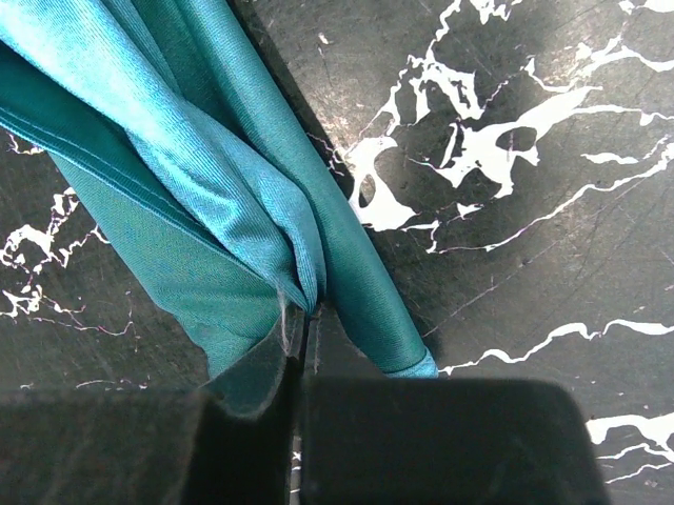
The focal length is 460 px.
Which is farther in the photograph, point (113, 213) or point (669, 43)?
point (113, 213)

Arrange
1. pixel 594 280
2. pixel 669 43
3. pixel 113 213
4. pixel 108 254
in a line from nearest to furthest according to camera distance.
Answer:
pixel 669 43 → pixel 594 280 → pixel 113 213 → pixel 108 254

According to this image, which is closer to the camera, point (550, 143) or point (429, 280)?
point (550, 143)

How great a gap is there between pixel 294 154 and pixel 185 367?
0.342ft

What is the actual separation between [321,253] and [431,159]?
0.040 metres

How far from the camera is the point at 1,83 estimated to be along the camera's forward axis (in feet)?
0.371

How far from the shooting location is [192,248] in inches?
5.70

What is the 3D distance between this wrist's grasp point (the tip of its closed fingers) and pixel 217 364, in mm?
50

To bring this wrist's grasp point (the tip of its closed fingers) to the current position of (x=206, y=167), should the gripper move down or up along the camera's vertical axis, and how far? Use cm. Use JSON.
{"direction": "up", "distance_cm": 4.1}

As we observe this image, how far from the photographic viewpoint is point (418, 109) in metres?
0.123

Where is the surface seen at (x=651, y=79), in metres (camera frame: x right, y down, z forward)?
(0.073, -0.040, 0.106)

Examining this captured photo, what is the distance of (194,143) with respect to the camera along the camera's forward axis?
114 millimetres

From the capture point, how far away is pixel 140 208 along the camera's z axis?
0.144m

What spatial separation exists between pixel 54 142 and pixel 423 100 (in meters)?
0.095

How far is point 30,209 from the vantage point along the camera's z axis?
0.568 feet

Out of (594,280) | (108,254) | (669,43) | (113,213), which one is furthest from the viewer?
(108,254)

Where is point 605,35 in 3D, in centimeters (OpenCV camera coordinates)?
(6.2, -5.0, 10.6)

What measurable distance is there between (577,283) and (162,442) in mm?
126

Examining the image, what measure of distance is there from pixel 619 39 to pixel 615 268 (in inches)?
2.28

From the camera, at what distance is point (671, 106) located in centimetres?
10.7

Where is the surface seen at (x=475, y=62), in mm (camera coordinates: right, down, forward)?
(35, -48, 115)

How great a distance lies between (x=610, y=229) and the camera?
0.121 metres

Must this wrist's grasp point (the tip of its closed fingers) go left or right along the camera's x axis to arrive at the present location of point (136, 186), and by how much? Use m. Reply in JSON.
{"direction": "left", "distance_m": 0.044}

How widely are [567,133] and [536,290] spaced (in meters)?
0.045

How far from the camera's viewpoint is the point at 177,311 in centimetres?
16.2

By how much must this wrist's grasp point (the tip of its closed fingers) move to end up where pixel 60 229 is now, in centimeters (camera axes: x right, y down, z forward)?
(-9.7, -2.8, 2.4)
